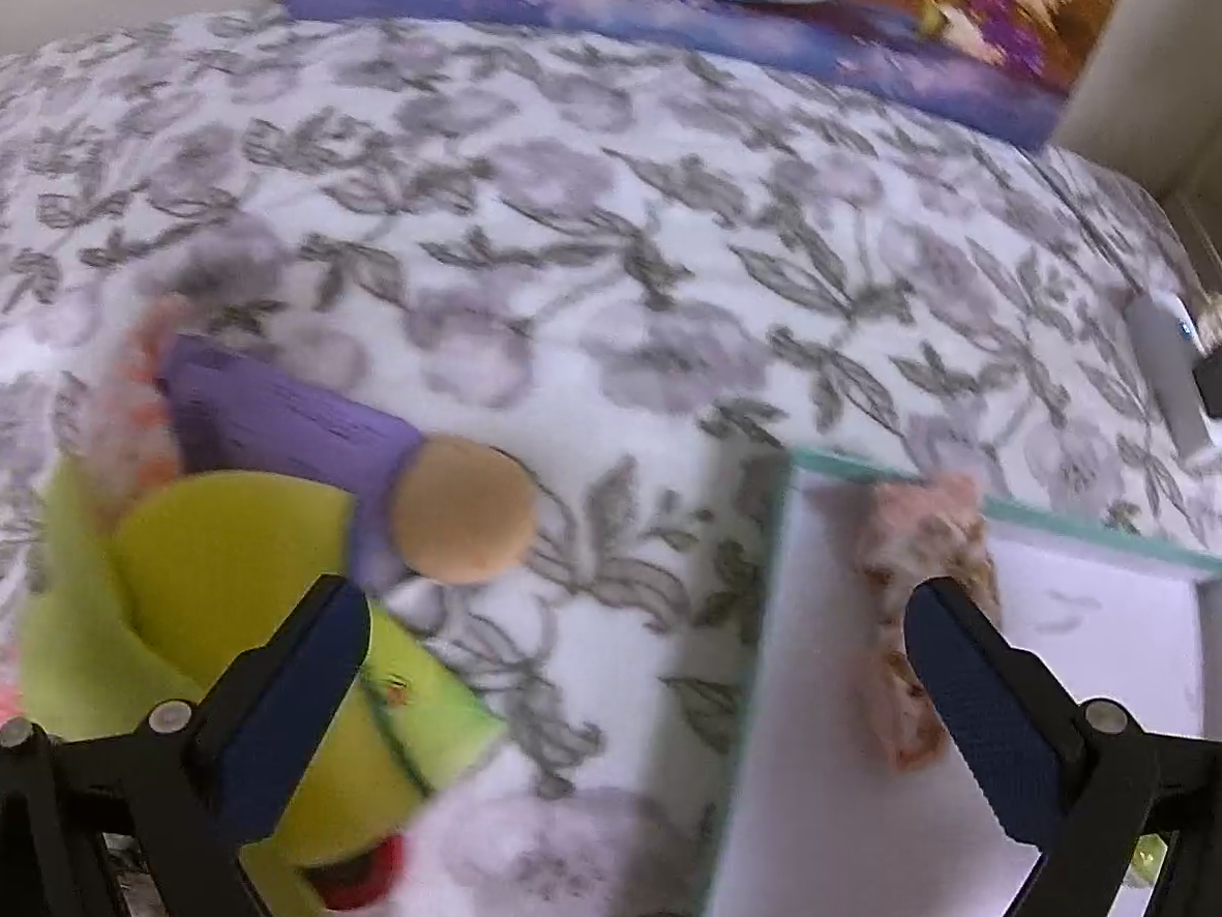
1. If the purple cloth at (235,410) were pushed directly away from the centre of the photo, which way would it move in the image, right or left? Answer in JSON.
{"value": "left"}
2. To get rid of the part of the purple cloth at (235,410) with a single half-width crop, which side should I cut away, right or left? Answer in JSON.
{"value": "left"}
